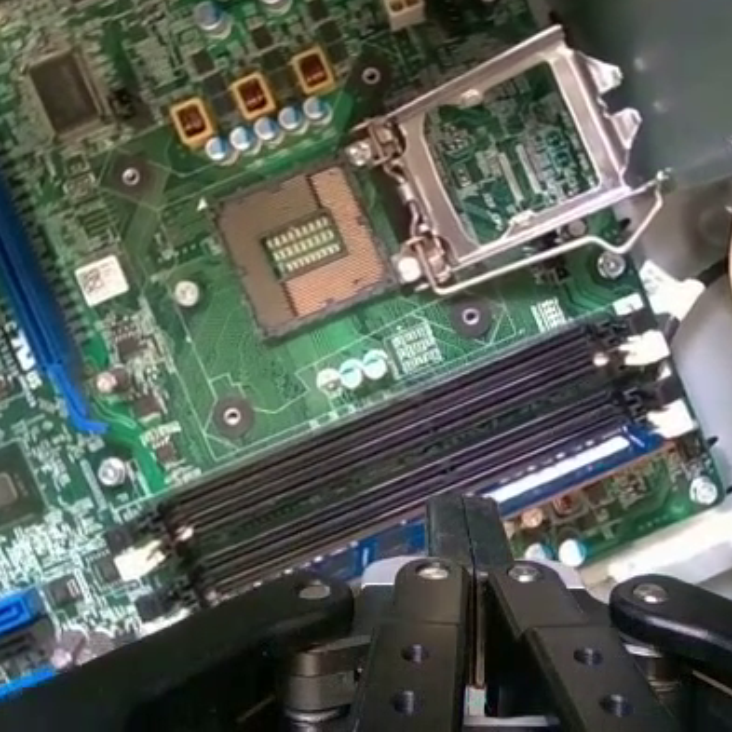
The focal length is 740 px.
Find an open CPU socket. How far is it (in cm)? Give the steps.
Location: (302, 250)
Edge pixels: (276, 184), (331, 314)
Span in pixels = sqrt((331 - 276)^2 + (314 - 184)^2) = 141 px
Actual span: about 4.0 cm
Distance = focal length * actual span / span in pixels = 740 * 4.0 / 141 = 21.0 cm
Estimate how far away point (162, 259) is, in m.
0.213
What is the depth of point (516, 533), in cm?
21.2
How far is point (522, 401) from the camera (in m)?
0.209
